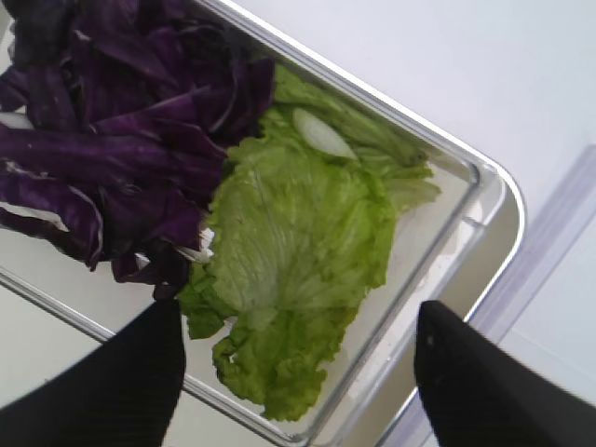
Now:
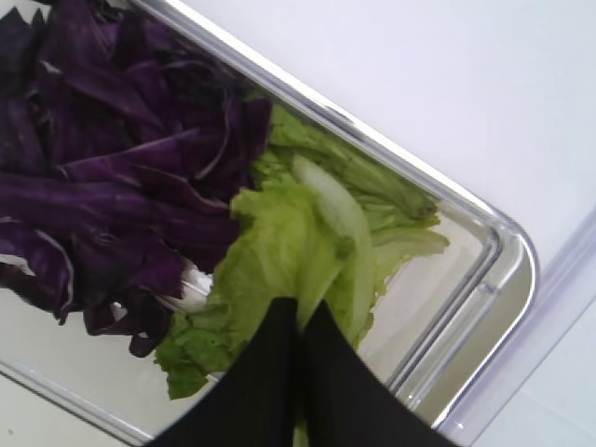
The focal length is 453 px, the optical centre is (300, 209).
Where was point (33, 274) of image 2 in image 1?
[67, 229]
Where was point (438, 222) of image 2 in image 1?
[429, 171]
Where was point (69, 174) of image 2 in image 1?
[98, 130]
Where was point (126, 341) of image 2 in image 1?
[150, 289]
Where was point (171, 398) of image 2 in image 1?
[191, 337]
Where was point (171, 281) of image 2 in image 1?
[190, 232]
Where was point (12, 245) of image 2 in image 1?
[47, 202]
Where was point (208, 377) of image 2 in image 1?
[224, 322]
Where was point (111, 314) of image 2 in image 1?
[135, 263]
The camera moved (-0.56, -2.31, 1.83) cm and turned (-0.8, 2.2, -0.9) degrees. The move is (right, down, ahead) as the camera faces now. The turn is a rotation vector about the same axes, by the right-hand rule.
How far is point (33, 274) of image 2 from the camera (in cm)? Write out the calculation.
Match in image 1: (67, 229)
Lens distortion: small
With the camera's turn undone = (67, 229) rotated by (0.8, -2.2, 0.9) degrees = (44, 219)
Shift in y = 219 - 274 = -55 px
Pixels from centre = 219 - 209 = 10 px
Depth = (focal length × move down - pixels from centre × move ahead) / shift = (453 × (-2.31) - 10 × 1.83) / (-55) = (-1046.43 - 18.3) / (-55) = -1064.73 / (-55) = 19.4 cm
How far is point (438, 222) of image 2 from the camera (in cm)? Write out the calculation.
Match in image 1: (429, 171)
Lens distortion: small
With the camera's turn undone = (429, 171) rotated by (0.8, -2.2, 0.9) degrees = (411, 167)
Shift in y = 167 - 222 = -55 px
Pixels from centre = 167 - 209 = -42 px
Depth = (focal length × move down - pixels from centre × move ahead) / shift = (453 × (-2.31) - (-42) × 1.83) / (-55) = (-1046.43 - (-76.86)) / (-55) = -969.57 / (-55) = 17.6 cm
